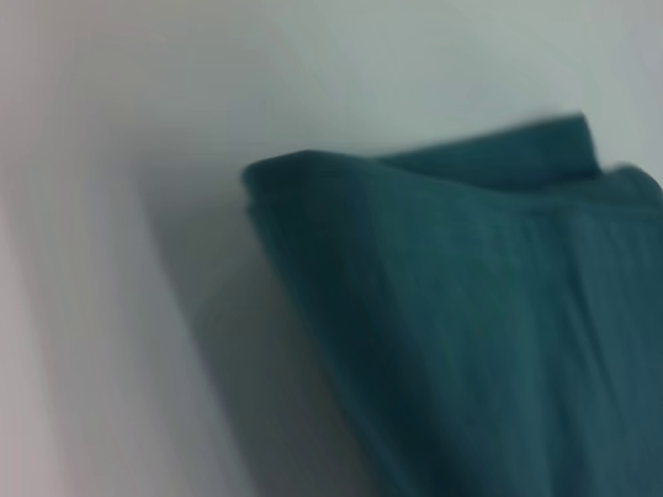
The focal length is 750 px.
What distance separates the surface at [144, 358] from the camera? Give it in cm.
20.1 cm
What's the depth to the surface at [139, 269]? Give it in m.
0.208 m
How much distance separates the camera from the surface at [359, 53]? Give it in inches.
11.4 in
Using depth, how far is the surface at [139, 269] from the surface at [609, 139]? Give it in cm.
26.9 cm
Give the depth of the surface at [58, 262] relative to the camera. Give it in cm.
19.5 cm
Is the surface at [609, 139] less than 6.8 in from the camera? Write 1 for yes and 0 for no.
0
